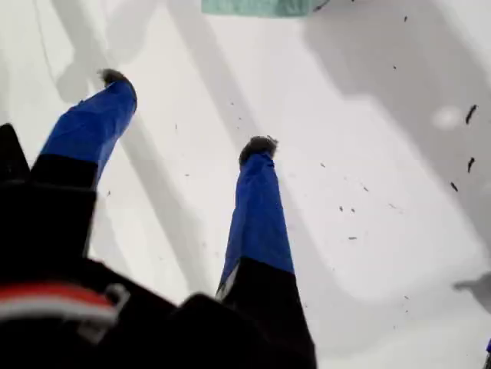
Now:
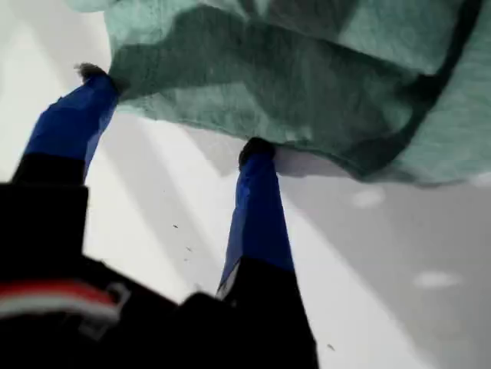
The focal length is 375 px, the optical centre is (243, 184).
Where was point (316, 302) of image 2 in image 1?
[337, 145]
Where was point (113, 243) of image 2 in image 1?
[191, 146]
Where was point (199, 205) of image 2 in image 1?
[256, 83]
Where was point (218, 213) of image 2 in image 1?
[268, 85]
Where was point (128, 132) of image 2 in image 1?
[212, 36]
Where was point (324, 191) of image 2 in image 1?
[337, 39]
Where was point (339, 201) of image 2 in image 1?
[347, 43]
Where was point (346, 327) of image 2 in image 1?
[359, 164]
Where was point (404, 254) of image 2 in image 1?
[392, 73]
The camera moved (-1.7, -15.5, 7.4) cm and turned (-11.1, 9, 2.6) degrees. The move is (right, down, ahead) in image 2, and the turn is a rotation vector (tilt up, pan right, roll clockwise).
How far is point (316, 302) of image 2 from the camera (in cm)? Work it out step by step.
Same point in image 1: (337, 145)
Lens distortion: small
Without the rotation = (337, 145) rotated by (11.1, -9, -2.6) degrees = (275, 68)
Shift in y = 68 - 302 = -234 px
Pixels from centre = 68 - 184 = -116 px
Depth = (focal length * move down - pixels from centre * move ahead) / shift = (375 * (-15.5) - (-116) * 7.4) / (-234) = (-5812.5 - (-858.4)) / (-234) = -4954.1 / (-234) = 21.2 cm
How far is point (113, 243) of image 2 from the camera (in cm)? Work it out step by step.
Same point in image 1: (191, 146)
Lens distortion: small
Without the rotation = (191, 146) rotated by (11.1, -9, -2.6) degrees = (122, 71)
Shift in y = 71 - 243 = -172 px
Pixels from centre = 71 - 184 = -113 px
Depth = (focal length * move down - pixels from centre * move ahead) / shift = (375 * (-15.5) - (-113) * 7.4) / (-172) = (-5812.5 - (-836.2)) / (-172) = -4976.3 / (-172) = 28.9 cm
